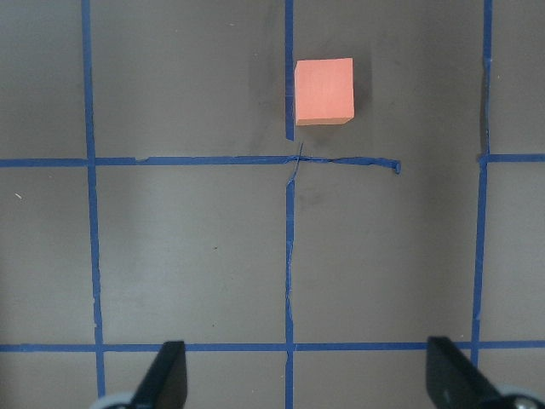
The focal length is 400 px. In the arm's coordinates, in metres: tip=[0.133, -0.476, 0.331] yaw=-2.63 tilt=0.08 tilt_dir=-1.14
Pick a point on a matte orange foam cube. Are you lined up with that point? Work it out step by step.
Matte orange foam cube: at (324, 81)
Where the gripper would land: (285, 245)
Offset right in the image: about 0.045 m
Offset up in the image: about 0.180 m
Image right, in the arm's axes = (cos(yaw), sin(yaw)) = (cos(-2.63), sin(-2.63)) = (-0.872, -0.490)
Image up, in the arm's axes = (-sin(yaw), cos(yaw)) = (0.490, -0.872)
Move = offset right * image right + offset up * image up = 0.045 * (-0.872, -0.490) + 0.180 * (0.490, -0.872) = (0.049, -0.179) m
New position = tip + move = (0.133, -0.476) + (0.049, -0.179) = (0.182, -0.655) m
Distance to move = sqrt(0.049^2 + (-0.179)^2) = 0.186 m
Lined up (within 0.02 m)? 0.186 >= 0.02, so no
